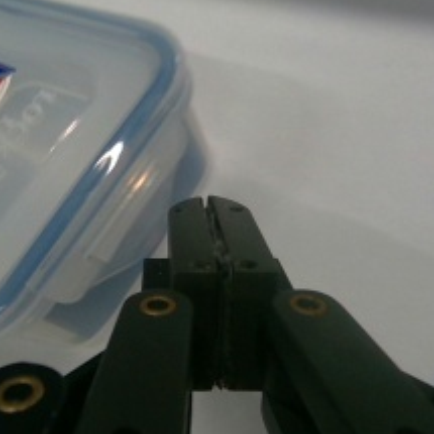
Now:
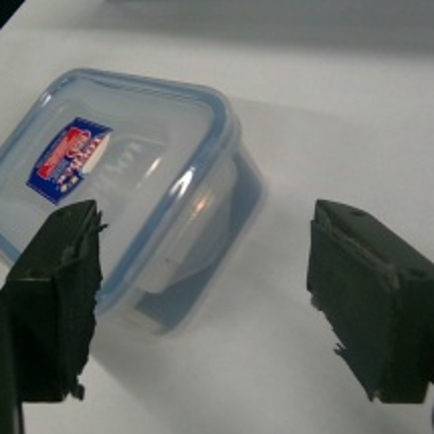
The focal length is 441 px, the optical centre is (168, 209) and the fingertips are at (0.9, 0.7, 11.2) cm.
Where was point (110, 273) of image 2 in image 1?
[6, 277]
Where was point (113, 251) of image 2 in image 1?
[11, 244]
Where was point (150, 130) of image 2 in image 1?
[69, 76]
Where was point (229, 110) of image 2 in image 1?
[180, 56]
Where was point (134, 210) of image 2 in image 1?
[43, 186]
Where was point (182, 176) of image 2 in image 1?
[114, 142]
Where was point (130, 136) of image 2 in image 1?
[40, 82]
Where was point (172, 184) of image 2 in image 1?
[100, 154]
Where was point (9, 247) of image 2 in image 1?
out of view
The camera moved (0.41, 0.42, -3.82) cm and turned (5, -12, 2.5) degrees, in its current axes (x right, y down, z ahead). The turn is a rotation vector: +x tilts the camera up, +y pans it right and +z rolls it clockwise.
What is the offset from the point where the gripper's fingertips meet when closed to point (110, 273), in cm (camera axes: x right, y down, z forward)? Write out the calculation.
In image 1: (6, 277)
Lens distortion: small
Corrected for the turn = (6, 277) rotated by (-5, 12, -2.5) degrees = (107, 317)
Shift in y = 317 - 273 = 44 px
Pixels from centre = 317 - 209 = 108 px
Depth = (focal length * move down - pixels from centre * move ahead) / shift = (441 * 0.42 - 108 * (-3.82)) / 44 = (185.22 - (-412.56)) / 44 = 597.78 / 44 = 13.6 cm
Right of the camera = (x - centre x) * depth / focal length = (110 - 168) * 13.6 / 441 = -1.8 cm
Down from the camera = (y - centre y) * depth / focal length = (273 - 209) * 13.6 / 441 = 2.0 cm
Offset = (right, down, depth) - fingertips = (-1.8, 2.0, 13.6) - (0.9, 0.7, 11.2) = (-2.7, 1.3, 2.4) cm
Would the fingertips close on that exact spot? no
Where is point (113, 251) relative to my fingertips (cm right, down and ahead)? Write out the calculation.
In image 1: (11, 244)
Lens distortion: small
Corrected for the turn = (11, 244) rotated by (-5, 12, -2.5) degrees = (110, 285)
Shift in y = 285 - 251 = 34 px
Pixels from centre = 285 - 209 = 76 px
Depth = (focal length * move down - pixels from centre * move ahead) / shift = (441 * 0.42 - 76 * (-3.82)) / 34 = (185.22 - (-290.32)) / 34 = 475.54 / 34 = 14.0 cm
Right of the camera = (x - centre x) * depth / focal length = (113 - 168) * 14.0 / 441 = -1.7 cm
Down from the camera = (y - centre y) * depth / focal length = (251 - 209) * 14.0 / 441 = 1.3 cm
Offset = (right, down, depth) - fingertips = (-1.7, 1.3, 14.0) - (0.9, 0.7, 11.2) = (-2.6, 0.6, 2.8) cm
Would the fingertips close on that exact spot? no
